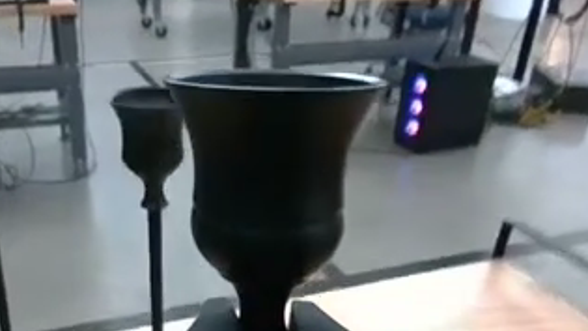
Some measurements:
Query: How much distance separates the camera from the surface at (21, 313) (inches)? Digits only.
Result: 74.3
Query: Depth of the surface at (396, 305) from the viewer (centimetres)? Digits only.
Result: 40.9
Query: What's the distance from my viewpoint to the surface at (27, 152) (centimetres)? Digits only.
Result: 297.9
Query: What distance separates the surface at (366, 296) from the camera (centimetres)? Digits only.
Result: 41.5
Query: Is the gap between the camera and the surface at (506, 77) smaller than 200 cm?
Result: no
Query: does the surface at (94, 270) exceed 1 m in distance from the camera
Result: yes
